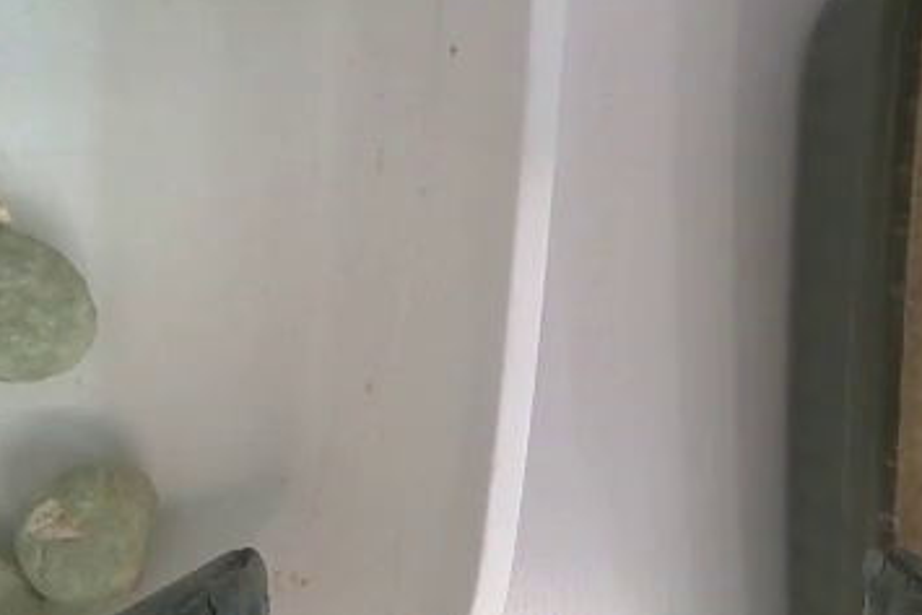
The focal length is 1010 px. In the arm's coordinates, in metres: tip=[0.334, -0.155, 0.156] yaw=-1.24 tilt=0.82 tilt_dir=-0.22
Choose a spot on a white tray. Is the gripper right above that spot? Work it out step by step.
White tray: at (390, 84)
Spot straight below the gripper: (317, 427)
Gap right in the image: about 0.023 m
Gap up in the image: about 0.087 m
Image right, in the arm's axes = (cos(yaw), sin(yaw)) = (cos(-1.24), sin(-1.24)) = (0.325, -0.946)
Image up, in the arm's axes = (-sin(yaw), cos(yaw)) = (0.946, 0.325)
Move = gap right * image right + gap up * image up = 0.023 * (0.325, -0.946) + 0.087 * (0.946, 0.325) = (0.090, 0.007) m
Goal = tip + move = (0.334, -0.155) + (0.090, 0.007) = (0.424, -0.148) m
Distance to move = sqrt(0.090^2 + 0.007^2) = 0.090 m
Lined up (within 0.02 m)? 0.090 >= 0.02, so no
